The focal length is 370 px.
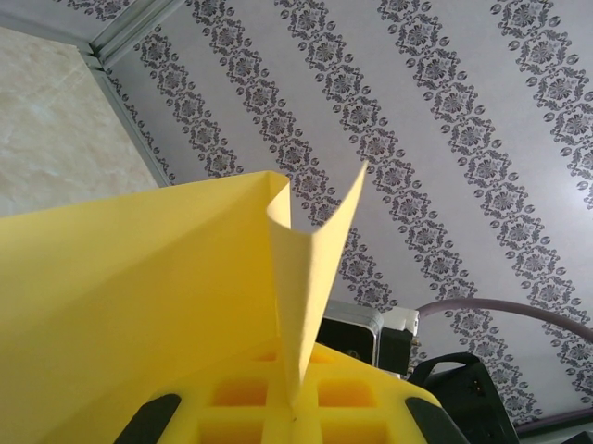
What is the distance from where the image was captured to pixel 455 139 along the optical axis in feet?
1.89

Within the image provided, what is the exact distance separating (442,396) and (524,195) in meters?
0.46

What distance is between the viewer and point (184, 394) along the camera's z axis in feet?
0.21

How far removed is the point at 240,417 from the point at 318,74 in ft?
2.02

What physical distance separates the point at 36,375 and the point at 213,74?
615 mm

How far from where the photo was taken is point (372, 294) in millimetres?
665

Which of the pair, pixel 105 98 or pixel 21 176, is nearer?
pixel 21 176

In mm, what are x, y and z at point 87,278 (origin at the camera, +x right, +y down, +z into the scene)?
(-68, 18, 121)

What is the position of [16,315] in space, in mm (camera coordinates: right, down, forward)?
(-87, 29, 114)

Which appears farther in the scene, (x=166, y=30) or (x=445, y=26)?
(x=166, y=30)

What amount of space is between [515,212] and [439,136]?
0.567 ft

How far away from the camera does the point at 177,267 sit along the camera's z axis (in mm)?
127

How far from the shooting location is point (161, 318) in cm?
12.9

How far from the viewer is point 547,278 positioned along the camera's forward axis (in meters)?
0.59

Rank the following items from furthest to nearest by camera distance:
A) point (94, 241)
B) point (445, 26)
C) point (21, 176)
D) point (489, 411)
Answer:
point (445, 26) → point (21, 176) → point (489, 411) → point (94, 241)

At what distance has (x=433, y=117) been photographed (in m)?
0.58

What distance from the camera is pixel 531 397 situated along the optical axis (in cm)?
65.9
